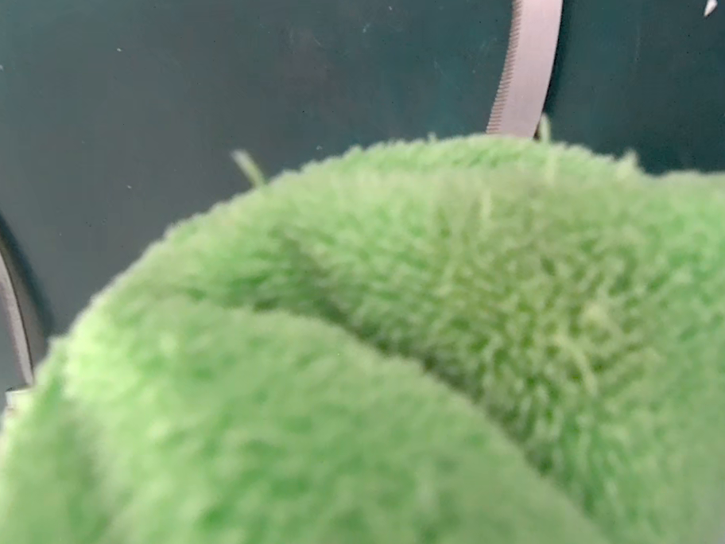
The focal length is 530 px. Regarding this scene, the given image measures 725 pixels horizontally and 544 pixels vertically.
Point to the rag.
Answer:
[419, 413]

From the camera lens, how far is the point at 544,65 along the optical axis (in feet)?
0.510

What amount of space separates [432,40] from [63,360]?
0.143 m

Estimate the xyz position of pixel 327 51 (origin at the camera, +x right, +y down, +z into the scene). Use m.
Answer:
(-0.011, -0.075, 0.197)

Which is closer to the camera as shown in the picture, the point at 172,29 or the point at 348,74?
the point at 348,74

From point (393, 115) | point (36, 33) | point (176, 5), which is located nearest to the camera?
point (393, 115)

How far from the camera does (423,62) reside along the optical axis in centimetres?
17.9

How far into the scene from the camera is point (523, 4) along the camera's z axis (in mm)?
155

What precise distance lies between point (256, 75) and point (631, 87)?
138mm

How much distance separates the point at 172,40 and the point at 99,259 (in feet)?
0.361

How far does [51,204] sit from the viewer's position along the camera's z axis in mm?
296

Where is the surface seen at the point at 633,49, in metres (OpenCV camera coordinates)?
(0.079, -0.061, 0.145)

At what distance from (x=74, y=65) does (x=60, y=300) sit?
11.3 cm

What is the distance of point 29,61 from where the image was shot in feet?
0.924

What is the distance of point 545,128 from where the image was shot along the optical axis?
160mm

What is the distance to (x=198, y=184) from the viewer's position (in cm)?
24.1

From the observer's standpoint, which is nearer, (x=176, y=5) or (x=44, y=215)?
(x=176, y=5)

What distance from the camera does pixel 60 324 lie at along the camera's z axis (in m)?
0.314
